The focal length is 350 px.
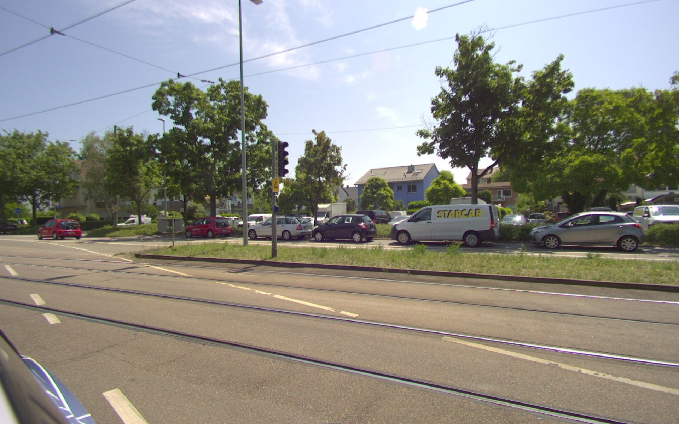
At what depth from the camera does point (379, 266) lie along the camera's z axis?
9040mm

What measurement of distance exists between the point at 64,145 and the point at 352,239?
4698 centimetres

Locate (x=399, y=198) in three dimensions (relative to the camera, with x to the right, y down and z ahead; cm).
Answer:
(1099, -197, 5974)

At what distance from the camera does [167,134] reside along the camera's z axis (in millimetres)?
29615

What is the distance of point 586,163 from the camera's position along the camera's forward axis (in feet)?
98.3

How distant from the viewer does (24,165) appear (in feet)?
135

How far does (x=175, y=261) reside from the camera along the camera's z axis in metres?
11.9

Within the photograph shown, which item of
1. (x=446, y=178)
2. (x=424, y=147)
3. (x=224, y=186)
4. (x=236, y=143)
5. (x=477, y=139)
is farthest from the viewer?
(x=446, y=178)

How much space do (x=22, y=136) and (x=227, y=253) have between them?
4801 cm

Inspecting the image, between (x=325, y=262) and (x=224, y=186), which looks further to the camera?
(x=224, y=186)

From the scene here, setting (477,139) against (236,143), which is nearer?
(477,139)

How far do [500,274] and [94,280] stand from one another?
9572 mm

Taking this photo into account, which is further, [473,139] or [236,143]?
[236,143]

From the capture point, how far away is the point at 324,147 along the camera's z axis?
21.7 meters

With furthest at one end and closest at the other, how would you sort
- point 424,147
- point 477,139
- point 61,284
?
1. point 424,147
2. point 477,139
3. point 61,284

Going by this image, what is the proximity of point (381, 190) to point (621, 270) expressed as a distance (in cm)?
3999

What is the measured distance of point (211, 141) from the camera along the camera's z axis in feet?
85.5

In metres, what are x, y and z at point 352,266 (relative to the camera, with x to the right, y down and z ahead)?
(0.48, 1.41, 9.22)

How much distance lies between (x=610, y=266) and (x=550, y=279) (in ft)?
5.99

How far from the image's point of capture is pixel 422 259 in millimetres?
9489

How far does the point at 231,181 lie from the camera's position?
95.2 feet

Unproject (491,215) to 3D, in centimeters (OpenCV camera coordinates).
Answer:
(687, 18, 1539)

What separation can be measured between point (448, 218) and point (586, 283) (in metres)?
9.47
